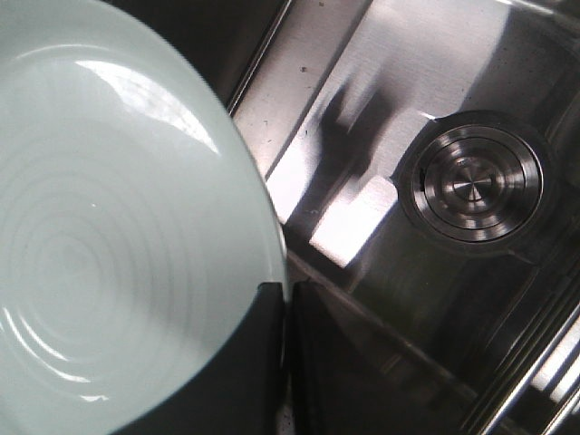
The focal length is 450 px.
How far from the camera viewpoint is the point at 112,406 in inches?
6.09

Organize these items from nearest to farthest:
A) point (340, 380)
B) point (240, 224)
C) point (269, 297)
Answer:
point (340, 380) < point (269, 297) < point (240, 224)

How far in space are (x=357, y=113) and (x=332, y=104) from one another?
0.03m

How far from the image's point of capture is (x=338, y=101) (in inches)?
19.70

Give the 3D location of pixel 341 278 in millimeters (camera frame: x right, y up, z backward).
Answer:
(53, -79, -472)

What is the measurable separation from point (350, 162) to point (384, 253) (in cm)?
10.4

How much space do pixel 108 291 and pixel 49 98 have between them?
0.07 m

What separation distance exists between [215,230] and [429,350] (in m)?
0.35

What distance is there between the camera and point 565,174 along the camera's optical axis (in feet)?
1.28

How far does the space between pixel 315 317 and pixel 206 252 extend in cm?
5.5

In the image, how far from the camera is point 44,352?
164 millimetres

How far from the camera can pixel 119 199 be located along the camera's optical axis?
14.6cm

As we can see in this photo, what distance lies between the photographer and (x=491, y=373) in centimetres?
39.9

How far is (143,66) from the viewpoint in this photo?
13.7 centimetres

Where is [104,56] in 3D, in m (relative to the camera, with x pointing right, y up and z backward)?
(-0.059, 0.046, -0.142)

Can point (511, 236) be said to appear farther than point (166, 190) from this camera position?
Yes

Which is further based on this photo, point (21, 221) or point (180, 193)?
point (21, 221)

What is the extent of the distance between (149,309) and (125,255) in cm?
2.0

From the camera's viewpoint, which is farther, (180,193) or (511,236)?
(511,236)

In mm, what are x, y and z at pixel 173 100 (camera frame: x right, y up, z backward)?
(-36, 32, -137)

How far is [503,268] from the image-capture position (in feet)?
1.32

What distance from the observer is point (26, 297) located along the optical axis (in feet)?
0.54

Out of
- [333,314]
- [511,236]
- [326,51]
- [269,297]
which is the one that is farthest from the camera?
[326,51]
